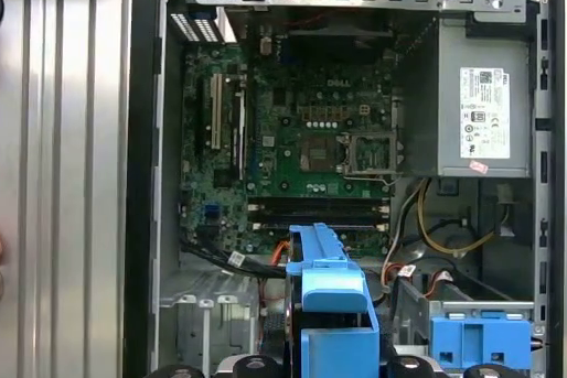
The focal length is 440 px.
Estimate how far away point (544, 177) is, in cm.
36.1
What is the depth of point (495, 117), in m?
0.371
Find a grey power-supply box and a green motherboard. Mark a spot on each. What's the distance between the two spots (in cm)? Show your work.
Grey power-supply box: at (467, 85), depth: about 37.2 cm
Green motherboard: at (290, 140), depth: about 51.0 cm
Offset in the image plane: about 15.7 cm
Depth offset = 51.0 - 37.2 = 13.8 cm
Total distance = sqrt(offset in the image plane^2 + depth offset^2) = sqrt(15.7^2 + 13.8^2) = 20.9 cm
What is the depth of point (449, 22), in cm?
37.3
